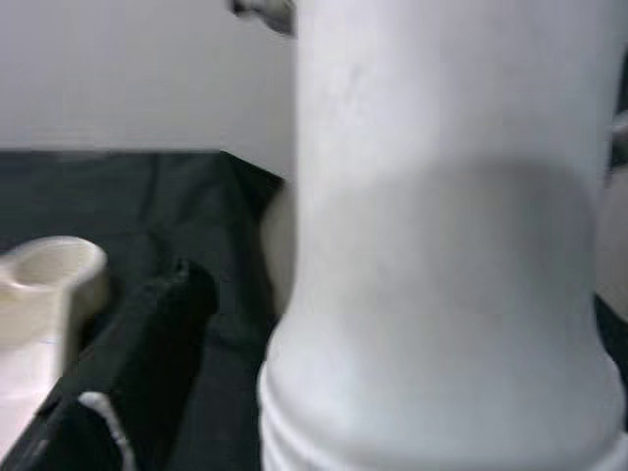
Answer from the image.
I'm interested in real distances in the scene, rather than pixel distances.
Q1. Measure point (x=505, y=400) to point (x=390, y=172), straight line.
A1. 3.6 cm.

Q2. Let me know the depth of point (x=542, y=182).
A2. 6.2 cm.

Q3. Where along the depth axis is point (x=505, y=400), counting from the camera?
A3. 5.6 cm.

